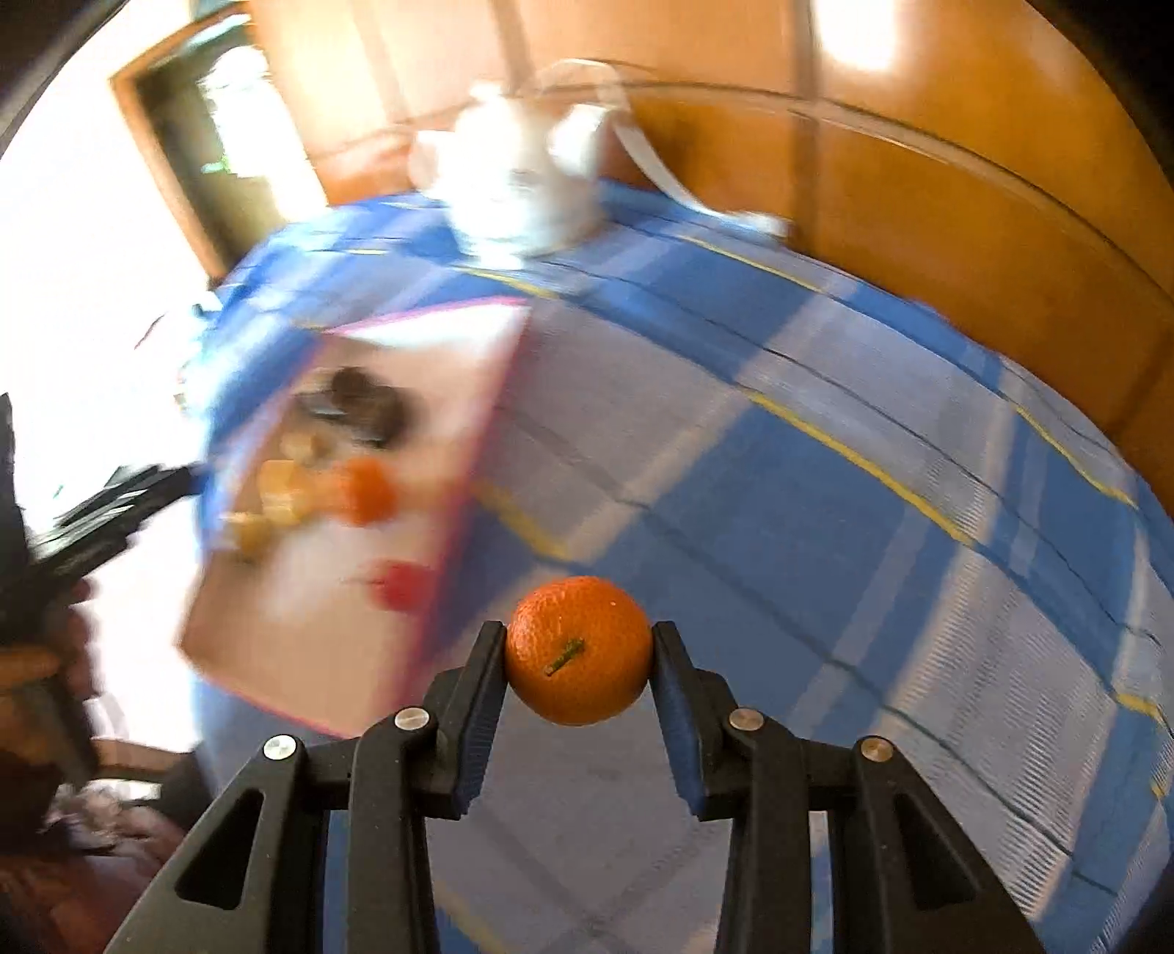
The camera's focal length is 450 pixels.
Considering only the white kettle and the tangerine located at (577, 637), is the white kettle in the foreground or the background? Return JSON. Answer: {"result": "the background"}
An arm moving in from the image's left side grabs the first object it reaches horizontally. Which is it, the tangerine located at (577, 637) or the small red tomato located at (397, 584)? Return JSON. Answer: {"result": "the small red tomato"}
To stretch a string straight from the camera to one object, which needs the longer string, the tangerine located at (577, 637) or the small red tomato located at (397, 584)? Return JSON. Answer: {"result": "the small red tomato"}
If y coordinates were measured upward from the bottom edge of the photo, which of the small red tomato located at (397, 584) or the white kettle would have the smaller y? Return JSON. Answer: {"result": "the small red tomato"}
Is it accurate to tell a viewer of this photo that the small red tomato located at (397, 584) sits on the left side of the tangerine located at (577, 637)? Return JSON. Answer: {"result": "yes"}
